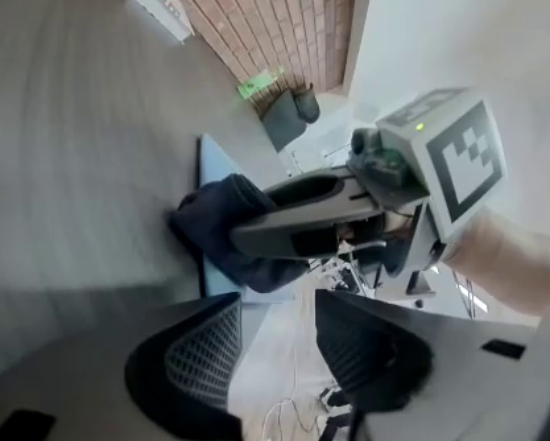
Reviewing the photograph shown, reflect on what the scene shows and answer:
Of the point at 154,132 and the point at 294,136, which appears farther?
the point at 294,136

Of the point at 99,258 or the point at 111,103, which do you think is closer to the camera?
the point at 99,258

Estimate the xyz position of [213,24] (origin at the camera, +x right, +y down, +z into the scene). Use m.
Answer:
(-0.226, -0.693, 0.502)

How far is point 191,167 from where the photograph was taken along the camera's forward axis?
0.21m

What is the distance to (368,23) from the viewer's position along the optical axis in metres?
0.60

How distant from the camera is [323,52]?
89.9 cm

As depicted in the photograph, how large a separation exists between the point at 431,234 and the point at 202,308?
0.12 meters

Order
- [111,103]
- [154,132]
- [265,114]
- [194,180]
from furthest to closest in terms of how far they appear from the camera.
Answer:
[265,114], [194,180], [154,132], [111,103]

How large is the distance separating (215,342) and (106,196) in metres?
0.10

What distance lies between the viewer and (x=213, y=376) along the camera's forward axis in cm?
7.4

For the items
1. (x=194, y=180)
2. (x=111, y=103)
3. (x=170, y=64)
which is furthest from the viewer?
(x=170, y=64)

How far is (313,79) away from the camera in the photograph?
115.7 centimetres

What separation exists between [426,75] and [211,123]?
2193 mm

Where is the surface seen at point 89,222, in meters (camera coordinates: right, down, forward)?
(-0.101, 0.004, 0.087)

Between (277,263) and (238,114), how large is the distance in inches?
20.35

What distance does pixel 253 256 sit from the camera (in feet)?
0.47

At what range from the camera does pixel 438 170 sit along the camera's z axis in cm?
8.4

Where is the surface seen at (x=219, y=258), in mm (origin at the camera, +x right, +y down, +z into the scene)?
(-43, 30, 153)

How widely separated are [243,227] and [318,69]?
53.97 inches

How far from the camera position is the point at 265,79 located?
708mm

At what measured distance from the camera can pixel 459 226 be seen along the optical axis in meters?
0.09

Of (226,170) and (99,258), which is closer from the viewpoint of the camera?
(99,258)

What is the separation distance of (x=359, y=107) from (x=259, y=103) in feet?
3.02
